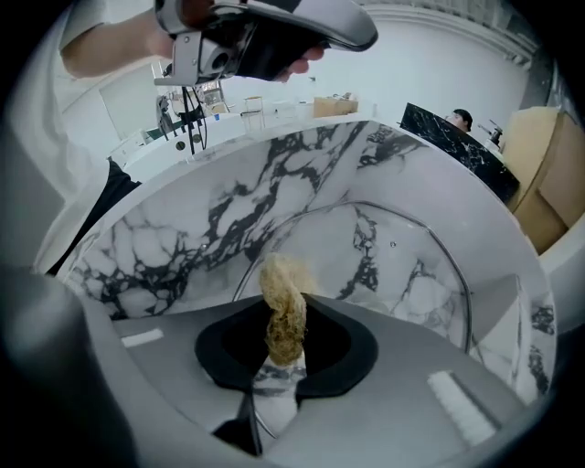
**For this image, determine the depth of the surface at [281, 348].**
Roughly 8.5 centimetres from the viewpoint.

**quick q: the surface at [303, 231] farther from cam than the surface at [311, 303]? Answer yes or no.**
yes

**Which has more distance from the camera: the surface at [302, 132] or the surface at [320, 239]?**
It would be the surface at [320, 239].

